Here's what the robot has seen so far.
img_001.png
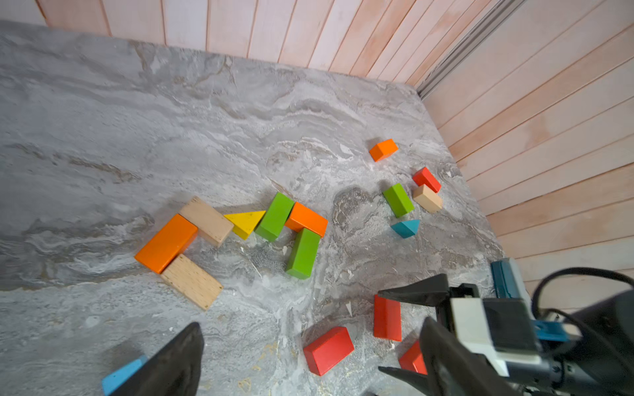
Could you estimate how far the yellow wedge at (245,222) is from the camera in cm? 28.7
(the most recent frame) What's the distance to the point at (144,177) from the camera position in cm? 28.1
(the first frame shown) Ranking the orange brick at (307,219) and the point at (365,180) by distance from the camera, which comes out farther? point at (365,180)
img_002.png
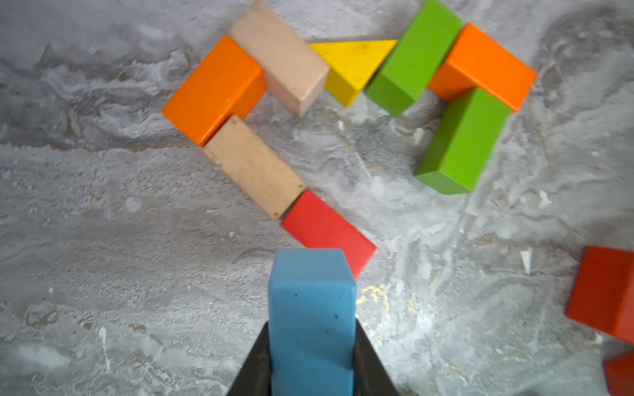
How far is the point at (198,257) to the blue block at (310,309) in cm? 11.7
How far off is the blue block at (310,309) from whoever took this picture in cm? 7.1
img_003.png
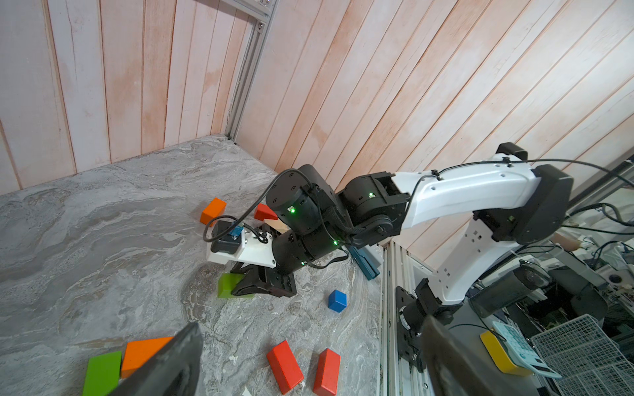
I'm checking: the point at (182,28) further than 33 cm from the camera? yes
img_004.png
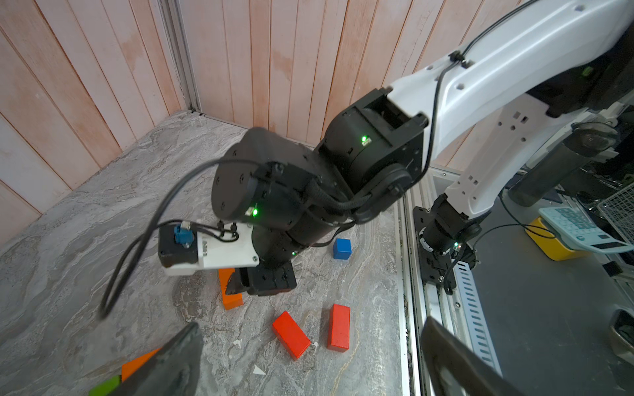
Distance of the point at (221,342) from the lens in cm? 33.9
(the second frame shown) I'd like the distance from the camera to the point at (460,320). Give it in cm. 17.5
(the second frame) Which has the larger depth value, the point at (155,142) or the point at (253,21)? point at (155,142)
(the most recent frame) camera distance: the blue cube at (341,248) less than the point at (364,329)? no
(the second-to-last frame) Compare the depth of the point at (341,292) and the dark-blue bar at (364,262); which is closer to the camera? point at (341,292)
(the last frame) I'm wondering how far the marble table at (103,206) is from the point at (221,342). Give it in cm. 36.2
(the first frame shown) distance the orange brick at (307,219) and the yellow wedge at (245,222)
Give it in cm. 8.9
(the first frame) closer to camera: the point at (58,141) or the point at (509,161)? point at (58,141)
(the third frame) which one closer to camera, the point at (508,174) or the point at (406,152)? point at (508,174)
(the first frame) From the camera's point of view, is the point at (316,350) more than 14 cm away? yes
